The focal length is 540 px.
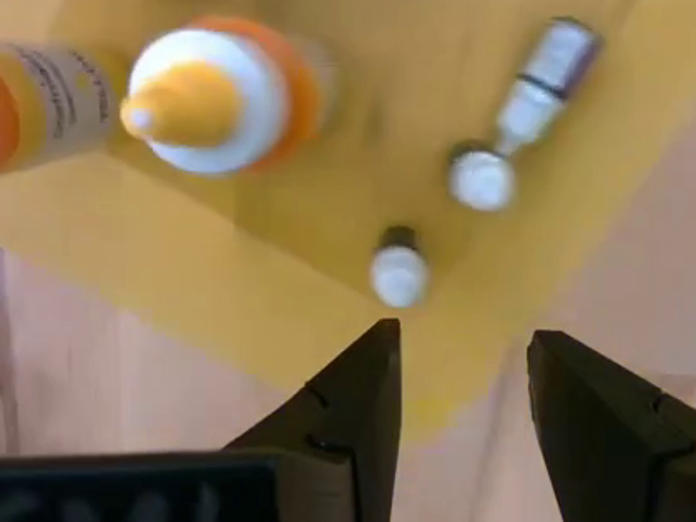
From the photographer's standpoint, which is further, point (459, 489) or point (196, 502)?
point (459, 489)

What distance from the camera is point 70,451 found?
0.857ft

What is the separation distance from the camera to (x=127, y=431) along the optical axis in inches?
10.03

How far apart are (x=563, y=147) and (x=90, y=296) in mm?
197

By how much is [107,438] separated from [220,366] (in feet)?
0.21

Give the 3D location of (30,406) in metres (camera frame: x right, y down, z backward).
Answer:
(-0.136, 0.063, -0.254)

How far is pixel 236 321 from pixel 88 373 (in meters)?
0.07

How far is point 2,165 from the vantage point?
0.14 meters

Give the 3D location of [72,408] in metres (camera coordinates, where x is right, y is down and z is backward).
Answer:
(-0.119, 0.064, -0.253)

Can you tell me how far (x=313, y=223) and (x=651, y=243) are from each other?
135 millimetres

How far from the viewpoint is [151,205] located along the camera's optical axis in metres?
0.22

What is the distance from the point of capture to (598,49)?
18.0cm

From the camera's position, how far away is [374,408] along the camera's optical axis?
2.72 inches

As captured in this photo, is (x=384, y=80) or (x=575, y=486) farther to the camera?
(x=384, y=80)

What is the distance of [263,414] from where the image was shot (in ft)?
0.81

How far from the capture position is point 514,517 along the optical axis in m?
0.25

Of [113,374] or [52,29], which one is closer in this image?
[52,29]

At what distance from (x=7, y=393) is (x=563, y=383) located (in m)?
0.25

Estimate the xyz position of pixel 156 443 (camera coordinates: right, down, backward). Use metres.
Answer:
(-0.084, 0.082, -0.256)

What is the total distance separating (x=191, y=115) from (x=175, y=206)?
0.12m

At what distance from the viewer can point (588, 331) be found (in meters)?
0.22

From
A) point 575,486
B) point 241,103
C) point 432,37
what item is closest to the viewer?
point 575,486

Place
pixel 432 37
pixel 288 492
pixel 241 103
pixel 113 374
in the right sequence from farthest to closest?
pixel 113 374 → pixel 432 37 → pixel 241 103 → pixel 288 492
